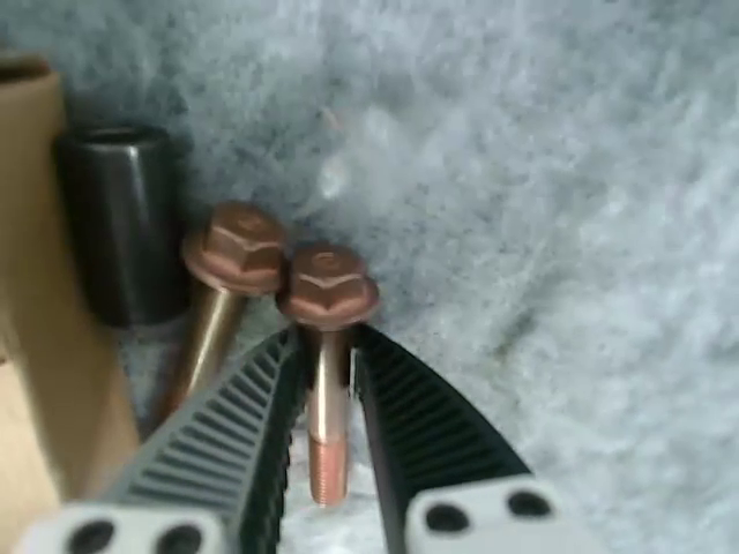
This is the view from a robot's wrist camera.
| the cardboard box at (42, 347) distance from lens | 0.092 m |
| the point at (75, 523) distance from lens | 0.071 m |
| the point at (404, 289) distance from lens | 0.125 m |
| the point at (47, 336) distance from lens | 0.094 m |
